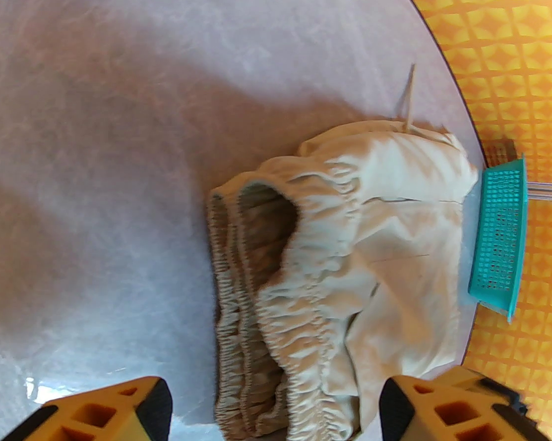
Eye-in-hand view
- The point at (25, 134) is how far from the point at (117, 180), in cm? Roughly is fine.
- ~4 centimetres
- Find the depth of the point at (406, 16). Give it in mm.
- 316 millimetres.
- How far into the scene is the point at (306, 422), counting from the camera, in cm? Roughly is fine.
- Its depth is about 13 centimetres.
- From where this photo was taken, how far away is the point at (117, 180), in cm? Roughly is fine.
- 12 centimetres.
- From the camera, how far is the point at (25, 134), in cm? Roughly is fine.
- Maybe 9 centimetres.
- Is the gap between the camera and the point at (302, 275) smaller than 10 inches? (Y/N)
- Y
